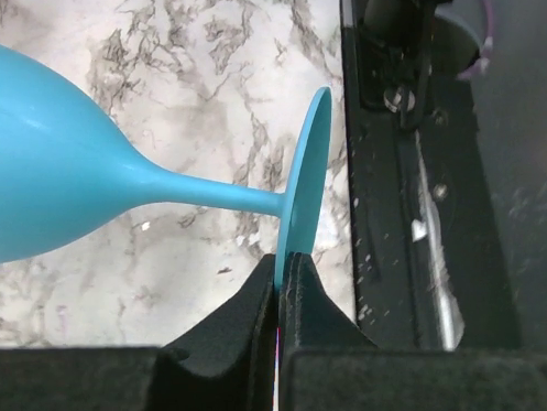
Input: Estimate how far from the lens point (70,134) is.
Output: 0.144 meters
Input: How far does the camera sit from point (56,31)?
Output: 0.427 meters
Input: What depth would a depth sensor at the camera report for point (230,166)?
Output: 0.383 meters
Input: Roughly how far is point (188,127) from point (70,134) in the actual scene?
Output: 0.256 meters
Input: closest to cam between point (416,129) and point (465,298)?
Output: Point (465,298)
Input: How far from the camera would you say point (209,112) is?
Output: 0.406 meters
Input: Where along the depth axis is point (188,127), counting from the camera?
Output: 0.395 meters
